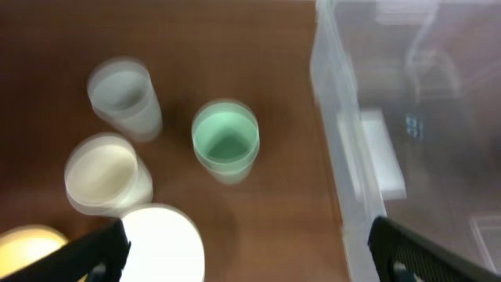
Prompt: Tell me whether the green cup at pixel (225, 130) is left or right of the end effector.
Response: left

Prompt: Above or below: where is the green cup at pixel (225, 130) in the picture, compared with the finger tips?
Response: above

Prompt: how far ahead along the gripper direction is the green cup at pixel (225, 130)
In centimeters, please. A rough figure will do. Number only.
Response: 25

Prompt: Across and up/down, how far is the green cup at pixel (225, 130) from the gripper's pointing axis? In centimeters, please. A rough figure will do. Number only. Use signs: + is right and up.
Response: (-4, -7)

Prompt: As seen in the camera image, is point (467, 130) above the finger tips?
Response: yes

